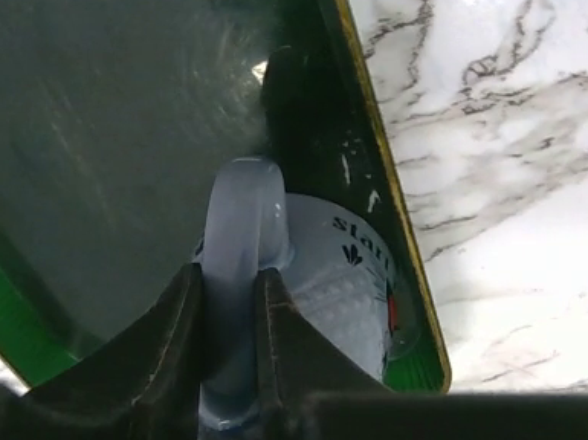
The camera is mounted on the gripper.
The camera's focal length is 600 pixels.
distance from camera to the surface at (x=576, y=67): 0.151 m
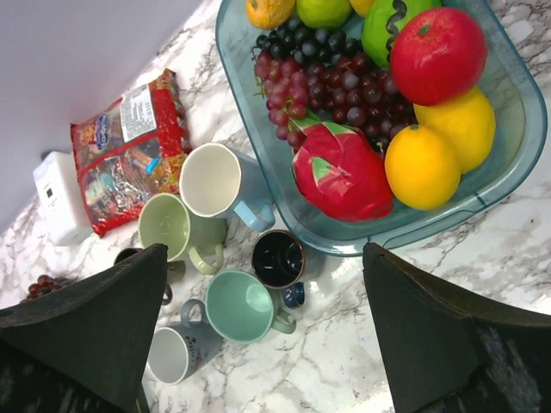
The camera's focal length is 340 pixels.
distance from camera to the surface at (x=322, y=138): 0.345 m
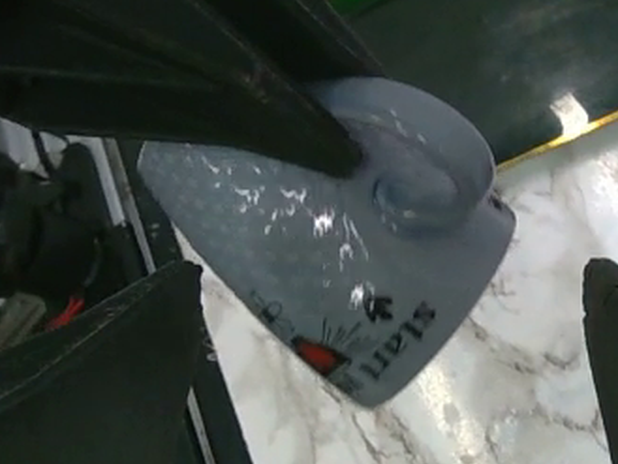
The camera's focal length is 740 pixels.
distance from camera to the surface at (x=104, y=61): 0.147 m
